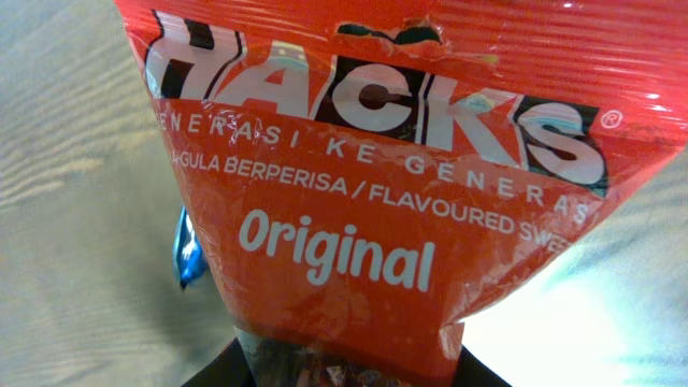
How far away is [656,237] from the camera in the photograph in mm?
191

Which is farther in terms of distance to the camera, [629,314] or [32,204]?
[32,204]

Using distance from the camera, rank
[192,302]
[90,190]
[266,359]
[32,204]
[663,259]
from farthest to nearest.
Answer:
[32,204] > [90,190] > [192,302] > [663,259] > [266,359]

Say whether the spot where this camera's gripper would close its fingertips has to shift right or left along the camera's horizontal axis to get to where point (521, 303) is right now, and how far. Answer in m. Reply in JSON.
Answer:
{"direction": "right", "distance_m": 0.114}

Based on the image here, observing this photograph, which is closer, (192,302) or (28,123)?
(192,302)

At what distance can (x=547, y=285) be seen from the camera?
0.21 metres

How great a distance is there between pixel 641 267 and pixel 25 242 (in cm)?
53.2

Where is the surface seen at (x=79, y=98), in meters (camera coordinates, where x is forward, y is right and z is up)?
(0.318, -0.241, 0.086)

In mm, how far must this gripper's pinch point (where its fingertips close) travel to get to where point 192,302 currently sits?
251

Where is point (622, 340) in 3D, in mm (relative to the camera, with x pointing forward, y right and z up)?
(202, 165, -87)

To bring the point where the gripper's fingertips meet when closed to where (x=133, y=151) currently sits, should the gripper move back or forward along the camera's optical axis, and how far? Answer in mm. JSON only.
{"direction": "forward", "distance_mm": 209}

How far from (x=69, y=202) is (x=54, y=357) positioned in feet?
0.58

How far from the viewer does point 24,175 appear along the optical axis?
354mm

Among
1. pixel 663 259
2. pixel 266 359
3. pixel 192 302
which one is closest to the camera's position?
pixel 266 359

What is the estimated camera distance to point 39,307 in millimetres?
371

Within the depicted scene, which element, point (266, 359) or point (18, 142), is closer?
point (266, 359)

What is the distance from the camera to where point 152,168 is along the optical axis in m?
0.30

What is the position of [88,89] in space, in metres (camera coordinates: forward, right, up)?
(0.313, -0.229, 0.093)

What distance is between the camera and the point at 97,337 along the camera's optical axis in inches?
13.64

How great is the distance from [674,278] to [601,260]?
35 mm

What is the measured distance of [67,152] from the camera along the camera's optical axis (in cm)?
33.0

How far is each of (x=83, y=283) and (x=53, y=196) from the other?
9.2 cm

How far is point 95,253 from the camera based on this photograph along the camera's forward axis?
0.33 metres

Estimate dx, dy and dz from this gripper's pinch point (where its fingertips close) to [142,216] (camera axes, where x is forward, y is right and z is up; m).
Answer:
(0.214, -0.176, 0.013)

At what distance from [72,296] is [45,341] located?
0.245 feet

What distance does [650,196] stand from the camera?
7.48 inches

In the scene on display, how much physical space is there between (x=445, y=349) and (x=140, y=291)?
335 mm
